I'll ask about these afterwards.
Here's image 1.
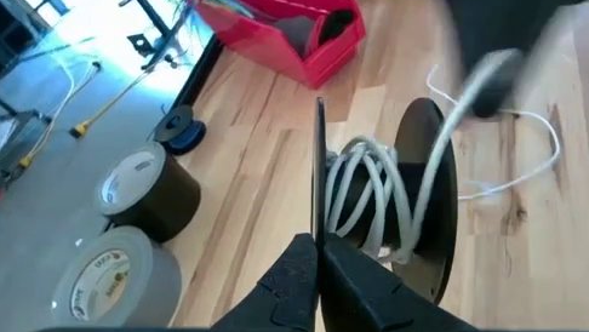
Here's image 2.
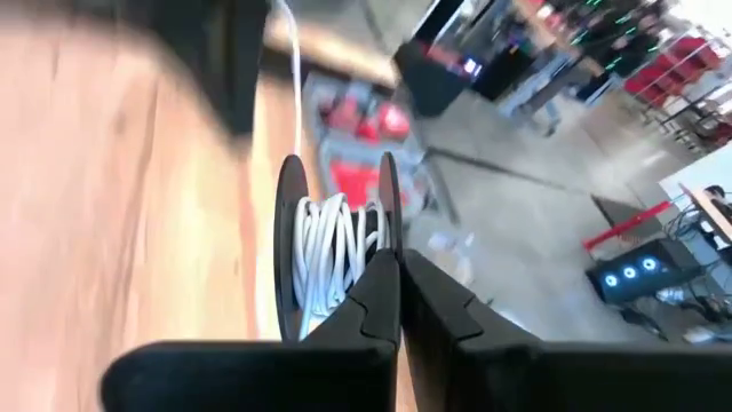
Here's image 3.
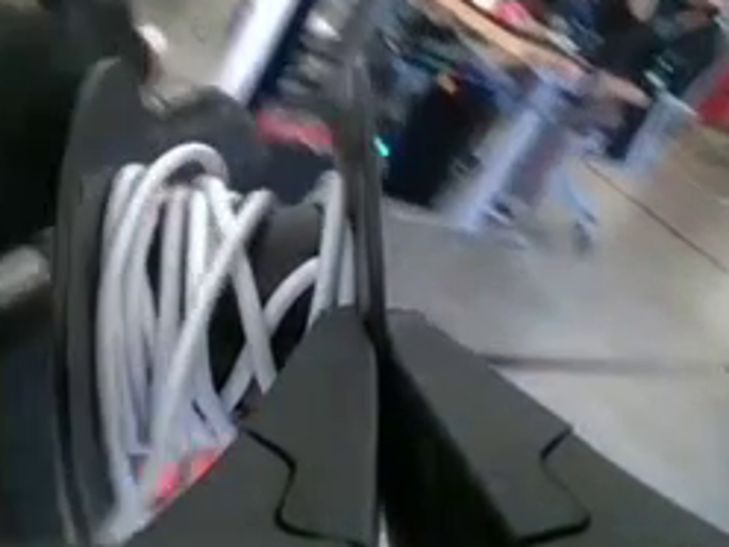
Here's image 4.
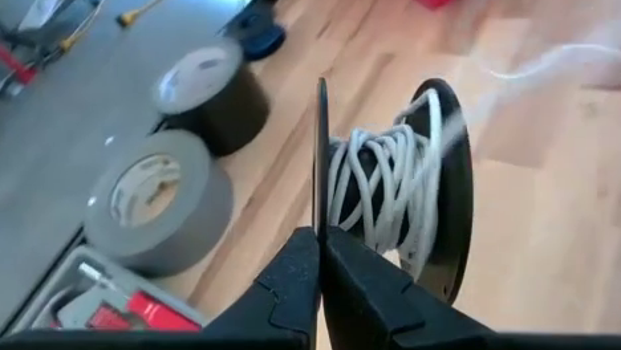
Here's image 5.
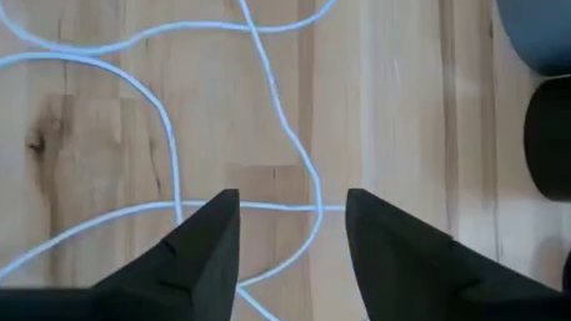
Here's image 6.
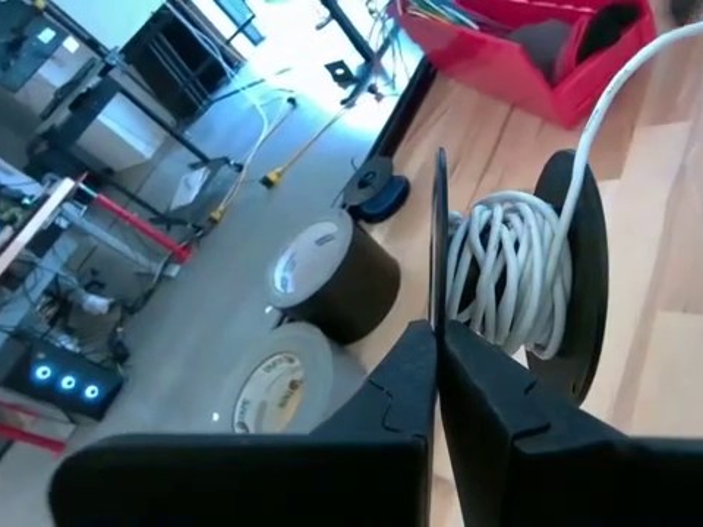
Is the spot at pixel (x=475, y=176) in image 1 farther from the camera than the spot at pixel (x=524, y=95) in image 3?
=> no
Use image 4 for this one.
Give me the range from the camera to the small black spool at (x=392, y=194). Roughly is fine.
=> 13 centimeters
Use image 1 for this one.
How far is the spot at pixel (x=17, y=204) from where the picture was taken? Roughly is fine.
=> 245 centimeters
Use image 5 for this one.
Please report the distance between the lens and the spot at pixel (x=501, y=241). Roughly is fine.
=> 32 centimeters
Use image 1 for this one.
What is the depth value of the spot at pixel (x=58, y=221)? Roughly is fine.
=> 213 centimeters
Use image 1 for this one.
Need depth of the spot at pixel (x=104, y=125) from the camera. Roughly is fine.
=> 262 centimeters
